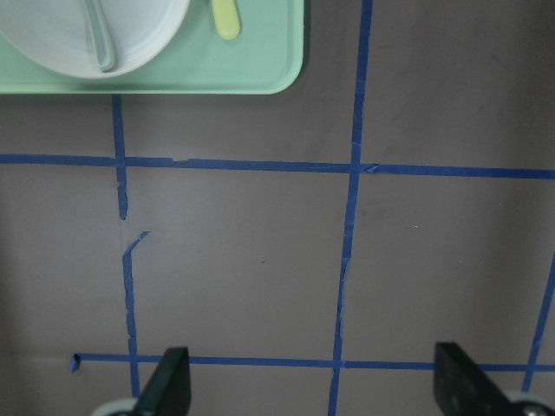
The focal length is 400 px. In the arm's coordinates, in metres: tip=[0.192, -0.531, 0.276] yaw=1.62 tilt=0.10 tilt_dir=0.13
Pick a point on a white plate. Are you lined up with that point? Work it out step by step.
White plate: pixel (48, 30)
Spot straight below the gripper: (290, 210)
Error right in the image ≈ -0.227 m
Error up in the image ≈ 0.183 m
Image right, in the arm's axes = (cos(yaw), sin(yaw)) = (cos(1.62), sin(1.62)) = (-0.049, 0.999)
Image up, in the arm's axes = (-sin(yaw), cos(yaw)) = (-0.999, -0.049)
Move = error right · image right + error up · image up = -0.227 · (-0.049, 0.999) + 0.183 · (-0.999, -0.049) = (-0.172, -0.236) m
Goal = tip + move = (0.192, -0.531) + (-0.172, -0.236) = (0.020, -0.767) m
Length of the move = √((-0.172)² + (-0.236)²) = 0.292 m
Lined up (within 0.02 m)? 0.292 ≥ 0.02, so no
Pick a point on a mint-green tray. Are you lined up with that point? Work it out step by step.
Mint-green tray: pixel (261, 62)
Spot straight below the gripper: (290, 210)
Error right in the image ≈ -0.026 m
Error up in the image ≈ 0.149 m
Image right, in the arm's axes = (cos(yaw), sin(yaw)) = (cos(1.62), sin(1.62)) = (-0.049, 0.999)
Image up, in the arm's axes = (-sin(yaw), cos(yaw)) = (-0.999, -0.049)
Move = error right · image right + error up · image up = -0.026 · (-0.049, 0.999) + 0.149 · (-0.999, -0.049) = (-0.148, -0.033) m
Goal = tip + move = (0.192, -0.531) + (-0.148, -0.033) = (0.044, -0.564) m
Length of the move = √((-0.148)² + (-0.033)²) = 0.152 m
Lined up (within 0.02 m)? 0.152 ≥ 0.02, so no
